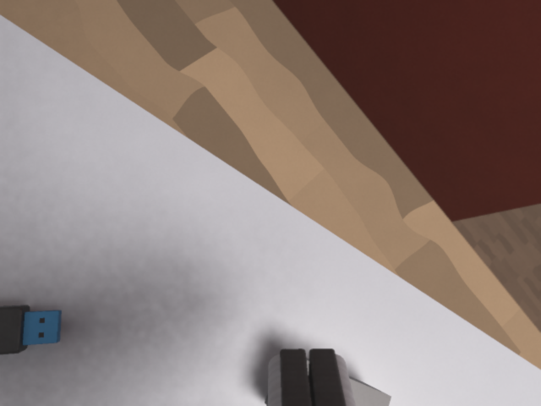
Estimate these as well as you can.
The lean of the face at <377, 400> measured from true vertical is 90°.
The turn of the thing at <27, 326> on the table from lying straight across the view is 2°.
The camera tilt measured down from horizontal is 72°.
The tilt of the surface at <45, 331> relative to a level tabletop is 0°.
